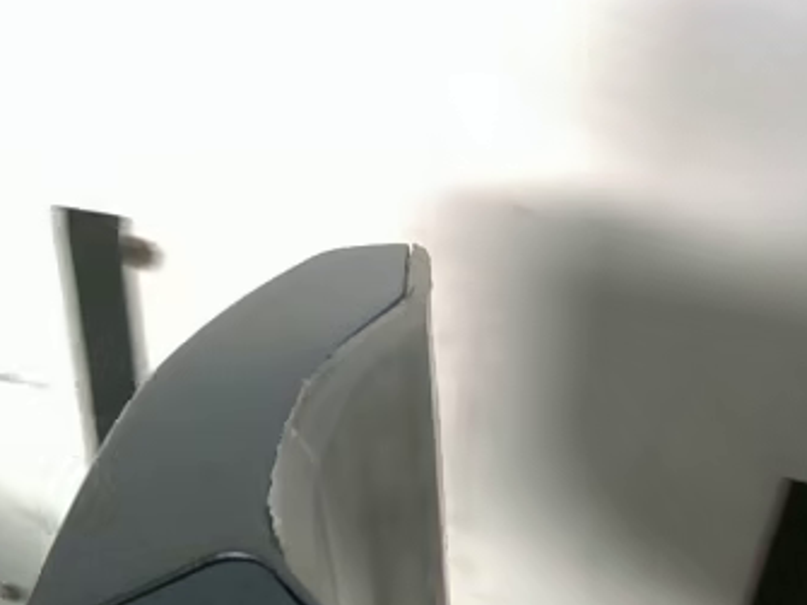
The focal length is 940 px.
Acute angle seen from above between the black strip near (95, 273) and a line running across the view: 88°
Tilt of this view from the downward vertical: 29°
